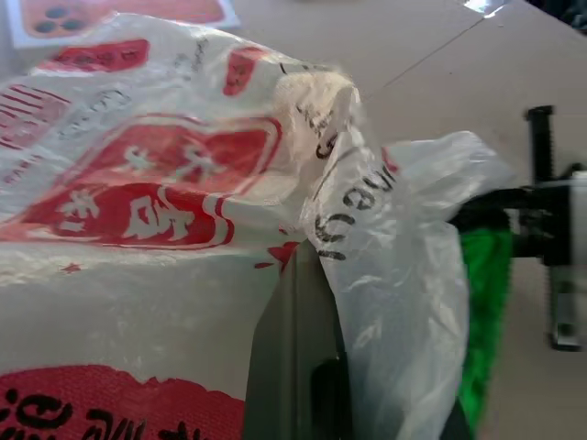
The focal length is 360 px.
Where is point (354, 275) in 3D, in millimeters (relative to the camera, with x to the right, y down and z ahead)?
(11, 11, 69)

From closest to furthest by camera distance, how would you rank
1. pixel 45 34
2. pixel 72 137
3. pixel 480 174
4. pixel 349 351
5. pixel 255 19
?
pixel 349 351
pixel 480 174
pixel 72 137
pixel 45 34
pixel 255 19

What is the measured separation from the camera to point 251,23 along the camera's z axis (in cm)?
37.3

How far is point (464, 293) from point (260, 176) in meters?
0.085

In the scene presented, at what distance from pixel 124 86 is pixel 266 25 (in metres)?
0.237

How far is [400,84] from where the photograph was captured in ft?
1.218

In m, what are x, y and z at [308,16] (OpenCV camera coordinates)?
(0.017, -0.223, 0.398)

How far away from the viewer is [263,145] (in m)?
0.145

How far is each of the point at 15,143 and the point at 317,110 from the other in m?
0.155

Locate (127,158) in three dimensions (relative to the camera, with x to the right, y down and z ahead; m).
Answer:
(-0.074, -0.027, 0.162)

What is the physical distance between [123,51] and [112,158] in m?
0.078

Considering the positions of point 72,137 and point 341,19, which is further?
point 341,19

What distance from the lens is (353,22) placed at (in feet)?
1.342

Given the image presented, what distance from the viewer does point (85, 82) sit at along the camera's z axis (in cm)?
19.3

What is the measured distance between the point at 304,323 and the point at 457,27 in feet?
1.663

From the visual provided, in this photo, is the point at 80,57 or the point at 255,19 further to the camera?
the point at 255,19

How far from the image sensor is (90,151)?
169 mm

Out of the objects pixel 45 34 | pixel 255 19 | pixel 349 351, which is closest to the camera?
pixel 349 351

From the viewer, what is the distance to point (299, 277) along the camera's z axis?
71mm

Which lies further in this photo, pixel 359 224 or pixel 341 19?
pixel 341 19

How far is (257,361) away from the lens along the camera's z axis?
6.5cm

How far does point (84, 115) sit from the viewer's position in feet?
0.598

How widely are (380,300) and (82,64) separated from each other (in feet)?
0.700
